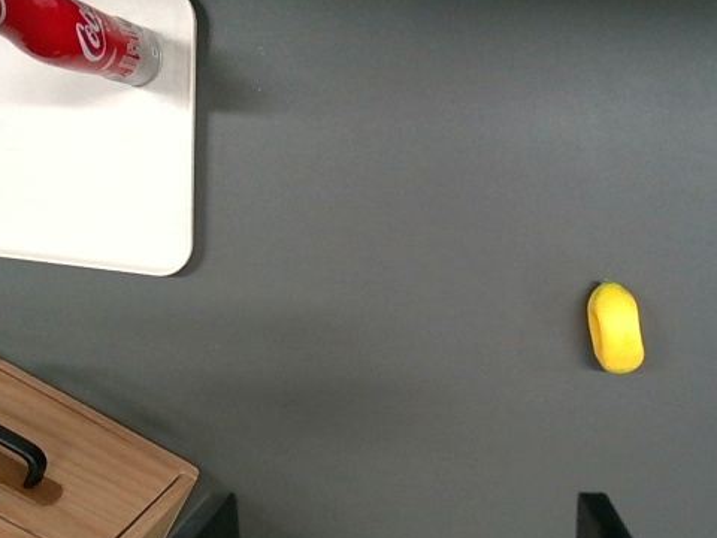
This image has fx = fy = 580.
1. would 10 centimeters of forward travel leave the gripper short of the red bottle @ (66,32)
Yes.
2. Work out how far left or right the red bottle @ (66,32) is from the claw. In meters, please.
Left 0.257 meters.
